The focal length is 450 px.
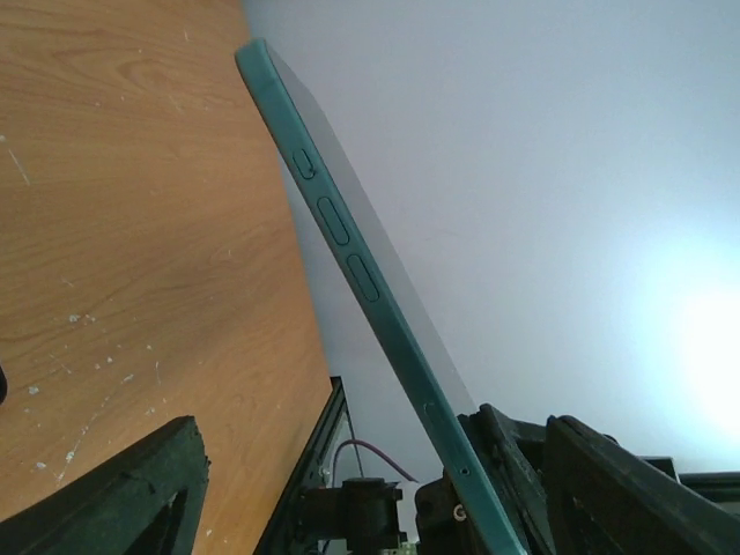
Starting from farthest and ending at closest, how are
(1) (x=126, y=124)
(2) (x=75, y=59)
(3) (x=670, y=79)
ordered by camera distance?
1. (3) (x=670, y=79)
2. (1) (x=126, y=124)
3. (2) (x=75, y=59)

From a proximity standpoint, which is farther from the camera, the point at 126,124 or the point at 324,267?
the point at 324,267

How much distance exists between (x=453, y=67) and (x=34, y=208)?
63.0 centimetres

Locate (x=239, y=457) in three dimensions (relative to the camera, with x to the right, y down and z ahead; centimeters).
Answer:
(-14.0, 19.8, 50.0)

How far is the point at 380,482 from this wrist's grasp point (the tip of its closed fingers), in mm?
524

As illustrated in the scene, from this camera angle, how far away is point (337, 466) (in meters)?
0.799

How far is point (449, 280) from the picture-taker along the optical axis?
2.667ft

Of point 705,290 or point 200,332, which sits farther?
point 705,290

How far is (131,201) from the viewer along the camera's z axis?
1.289ft

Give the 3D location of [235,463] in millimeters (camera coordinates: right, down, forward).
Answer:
(-143, 201, 490)

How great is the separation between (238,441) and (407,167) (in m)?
0.507

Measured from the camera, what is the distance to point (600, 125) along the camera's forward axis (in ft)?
2.322

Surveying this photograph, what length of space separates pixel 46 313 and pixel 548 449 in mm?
322

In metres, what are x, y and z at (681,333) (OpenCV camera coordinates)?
(0.540, 0.094, 0.767)

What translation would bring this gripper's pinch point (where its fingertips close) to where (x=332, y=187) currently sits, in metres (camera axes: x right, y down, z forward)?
(-0.009, -0.055, 0.004)

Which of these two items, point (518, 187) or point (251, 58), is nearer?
point (251, 58)

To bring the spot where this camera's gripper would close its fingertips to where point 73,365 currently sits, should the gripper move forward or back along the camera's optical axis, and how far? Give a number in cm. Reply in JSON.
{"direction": "forward", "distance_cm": 21.6}

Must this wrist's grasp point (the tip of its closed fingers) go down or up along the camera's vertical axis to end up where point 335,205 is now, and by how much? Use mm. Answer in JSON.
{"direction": "up", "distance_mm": 51}

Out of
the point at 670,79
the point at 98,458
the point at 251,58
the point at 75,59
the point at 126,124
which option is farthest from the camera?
the point at 670,79

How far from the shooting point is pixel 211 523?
1.416 feet

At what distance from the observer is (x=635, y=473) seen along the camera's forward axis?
6.7 cm

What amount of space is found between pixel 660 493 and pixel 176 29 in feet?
1.964

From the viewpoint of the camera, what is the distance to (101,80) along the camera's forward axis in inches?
14.92

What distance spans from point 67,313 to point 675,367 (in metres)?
0.896

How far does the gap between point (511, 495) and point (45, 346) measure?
11.75 inches

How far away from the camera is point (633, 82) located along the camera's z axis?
68.4 centimetres

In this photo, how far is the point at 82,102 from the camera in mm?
355
